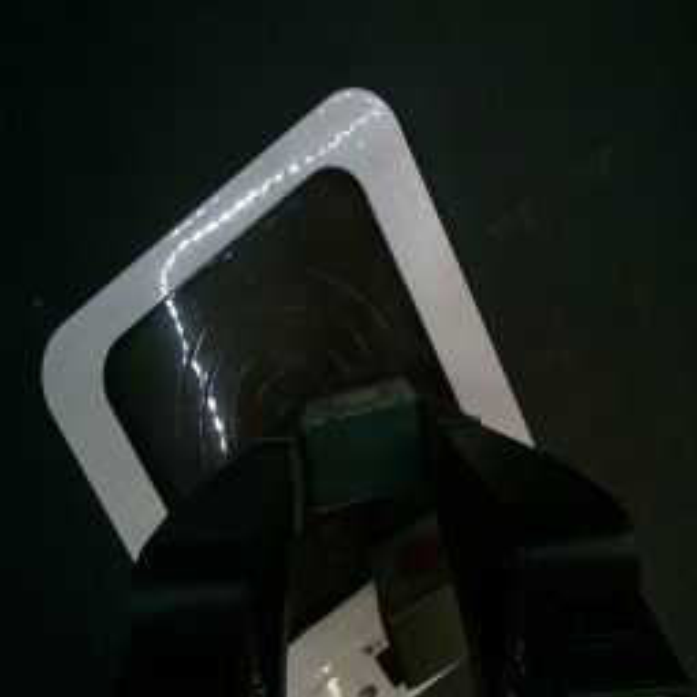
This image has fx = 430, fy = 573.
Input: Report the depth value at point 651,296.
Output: Maybe 0.18 m.
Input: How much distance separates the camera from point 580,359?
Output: Roughly 0.18 m.
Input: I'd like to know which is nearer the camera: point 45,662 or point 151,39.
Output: Closer: point 151,39
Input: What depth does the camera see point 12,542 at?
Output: About 0.18 m.
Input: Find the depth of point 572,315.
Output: It's roughly 0.18 m from the lens.
